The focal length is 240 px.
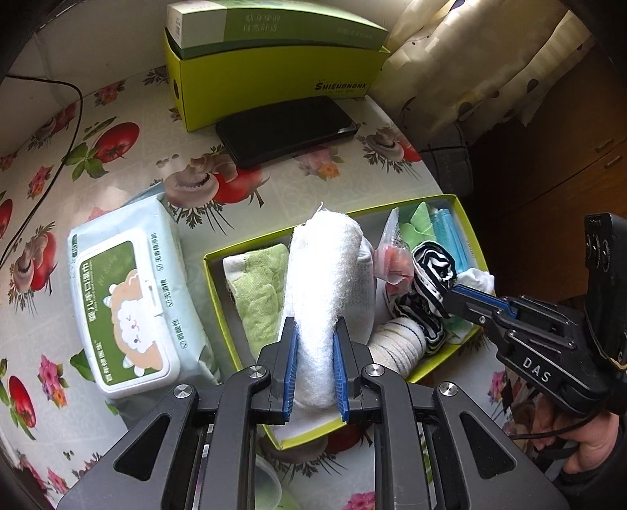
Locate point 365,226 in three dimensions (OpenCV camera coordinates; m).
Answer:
(0.052, -0.036, 0.228)

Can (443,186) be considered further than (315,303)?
Yes

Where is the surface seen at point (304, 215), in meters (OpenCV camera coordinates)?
(-0.007, -0.046, 0.227)

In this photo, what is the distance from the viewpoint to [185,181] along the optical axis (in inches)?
8.04

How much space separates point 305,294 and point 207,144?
21.0 centimetres

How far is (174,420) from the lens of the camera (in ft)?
0.168

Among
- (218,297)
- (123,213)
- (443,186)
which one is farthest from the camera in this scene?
(443,186)

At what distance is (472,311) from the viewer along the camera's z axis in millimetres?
141

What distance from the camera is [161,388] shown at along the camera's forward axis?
4.11 inches

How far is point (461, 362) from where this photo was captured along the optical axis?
23.4 cm

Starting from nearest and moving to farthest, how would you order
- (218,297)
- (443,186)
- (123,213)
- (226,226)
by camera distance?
(123,213), (218,297), (226,226), (443,186)

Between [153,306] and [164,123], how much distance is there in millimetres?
234

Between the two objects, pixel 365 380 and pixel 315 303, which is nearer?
pixel 365 380

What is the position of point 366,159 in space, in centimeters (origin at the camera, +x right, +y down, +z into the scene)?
(6.7, -12.7, 27.2)

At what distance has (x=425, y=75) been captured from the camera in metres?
0.258

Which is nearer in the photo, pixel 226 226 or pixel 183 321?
pixel 183 321

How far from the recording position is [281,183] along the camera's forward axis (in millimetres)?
231

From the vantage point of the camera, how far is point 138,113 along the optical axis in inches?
8.16

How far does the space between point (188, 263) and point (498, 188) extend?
0.970m

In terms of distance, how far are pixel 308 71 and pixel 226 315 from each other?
277mm

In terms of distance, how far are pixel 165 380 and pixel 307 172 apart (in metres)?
0.226

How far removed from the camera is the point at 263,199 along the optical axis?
0.220 meters

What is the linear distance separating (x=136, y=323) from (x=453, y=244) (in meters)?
0.281
